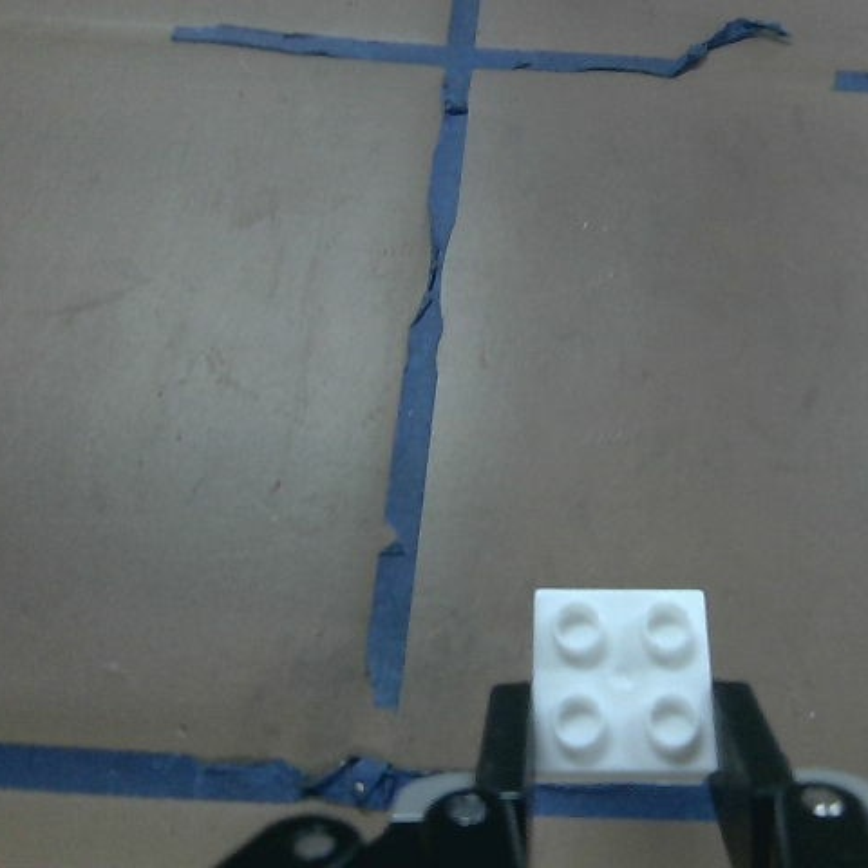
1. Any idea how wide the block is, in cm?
3.1 centimetres
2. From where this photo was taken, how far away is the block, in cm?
14.6 centimetres
